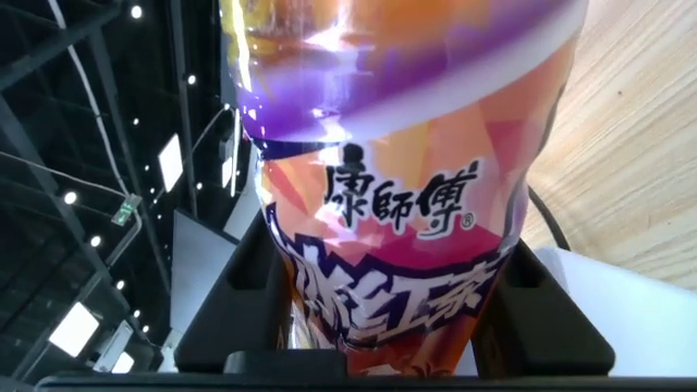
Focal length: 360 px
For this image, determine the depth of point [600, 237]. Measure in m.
Roughly 0.192 meters.

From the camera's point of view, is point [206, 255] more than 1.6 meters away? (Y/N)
N

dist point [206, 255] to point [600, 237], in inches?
Roughly 27.2 inches.

